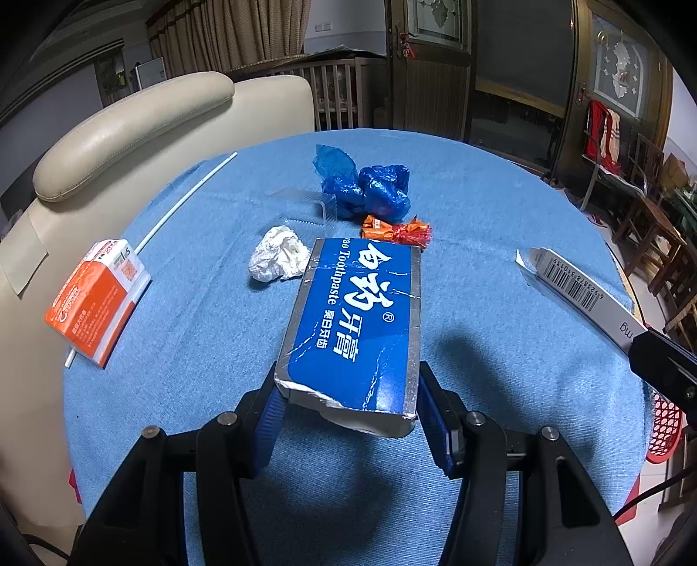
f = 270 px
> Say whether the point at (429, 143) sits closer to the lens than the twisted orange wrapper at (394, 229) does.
no
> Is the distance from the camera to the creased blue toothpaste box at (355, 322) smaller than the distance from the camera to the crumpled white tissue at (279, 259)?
yes
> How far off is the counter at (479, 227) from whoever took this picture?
29.9 centimeters
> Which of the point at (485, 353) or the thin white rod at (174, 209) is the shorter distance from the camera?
the point at (485, 353)
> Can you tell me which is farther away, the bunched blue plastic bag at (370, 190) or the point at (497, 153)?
the point at (497, 153)
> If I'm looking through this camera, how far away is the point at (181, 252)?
30.3 centimeters
